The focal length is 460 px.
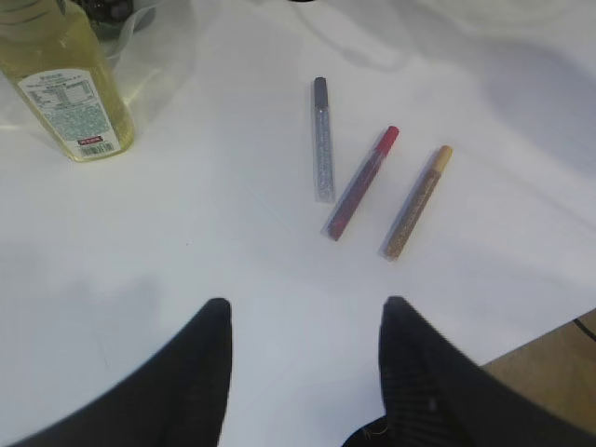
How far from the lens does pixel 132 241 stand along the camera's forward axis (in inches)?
15.25

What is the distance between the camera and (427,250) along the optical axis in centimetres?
41.6

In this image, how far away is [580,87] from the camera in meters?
0.502

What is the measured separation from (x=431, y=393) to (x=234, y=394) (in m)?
0.304

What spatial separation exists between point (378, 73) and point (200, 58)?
0.182m

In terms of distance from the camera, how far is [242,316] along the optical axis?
0.376 m

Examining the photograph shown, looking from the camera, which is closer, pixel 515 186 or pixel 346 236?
pixel 346 236

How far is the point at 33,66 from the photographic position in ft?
0.944

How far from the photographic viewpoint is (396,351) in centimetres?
10.4

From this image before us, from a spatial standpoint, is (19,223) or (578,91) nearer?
(19,223)

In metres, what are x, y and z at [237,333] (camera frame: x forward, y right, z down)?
(0.371, -0.049, 0.101)

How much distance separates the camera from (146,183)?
0.407 m

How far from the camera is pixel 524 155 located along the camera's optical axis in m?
0.463

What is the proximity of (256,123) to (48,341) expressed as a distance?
0.252 m

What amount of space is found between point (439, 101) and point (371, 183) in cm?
12.4

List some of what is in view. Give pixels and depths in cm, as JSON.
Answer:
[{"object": "bottle", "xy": [64, 84], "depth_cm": 30.8}]

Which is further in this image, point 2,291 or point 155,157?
point 155,157

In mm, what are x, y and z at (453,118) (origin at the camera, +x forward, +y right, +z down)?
(468, 157, -91)
